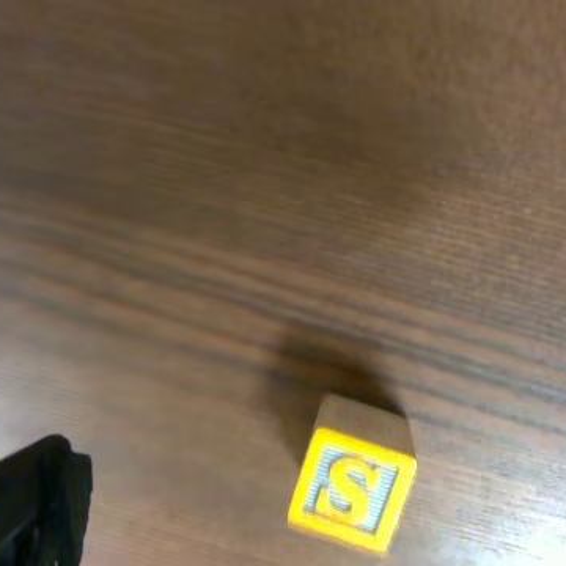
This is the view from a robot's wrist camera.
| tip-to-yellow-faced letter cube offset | right 0.5cm, up 1.3cm and back 1.3cm |
